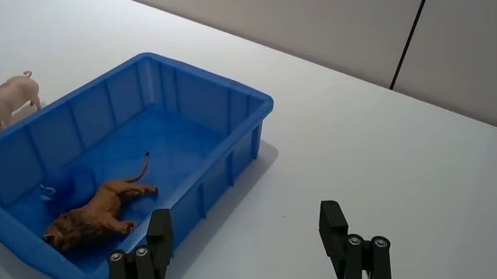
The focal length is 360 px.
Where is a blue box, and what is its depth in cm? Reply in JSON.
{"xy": [197, 121], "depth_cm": 43.4}
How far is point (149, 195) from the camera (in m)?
0.346
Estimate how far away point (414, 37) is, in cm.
47.2
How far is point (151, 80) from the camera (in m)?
0.439
